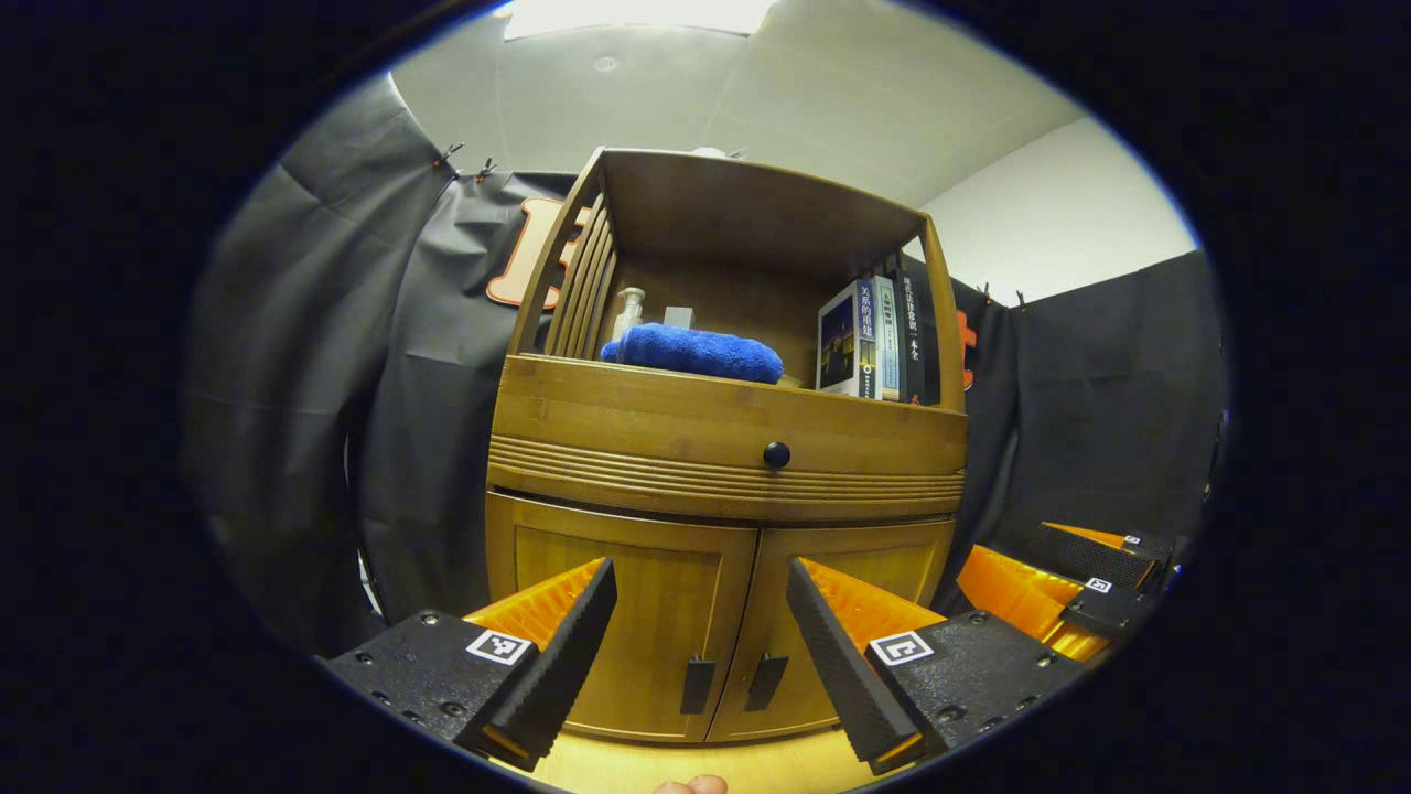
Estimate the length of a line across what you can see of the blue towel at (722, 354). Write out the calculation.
Actual span ≈ 17.2 cm
Opposite edges: (619, 340), (782, 363)
Span in the image = √((782 − 619)² + (363 − 340)²) = 165 px
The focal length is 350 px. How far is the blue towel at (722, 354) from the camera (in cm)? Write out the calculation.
Distance from the camera = focal length × actual span ÷ span in the image = 350 × 17.2 ÷ 165 = 36.5 cm
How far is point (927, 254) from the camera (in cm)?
45.3
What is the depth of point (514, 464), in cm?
28.7
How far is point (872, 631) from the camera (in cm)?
7.5
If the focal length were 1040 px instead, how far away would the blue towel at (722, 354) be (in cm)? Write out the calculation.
Distance from the camera = focal length × actual span ÷ span in the image = 1040 × 17.2 ÷ 165 = 108.4 cm
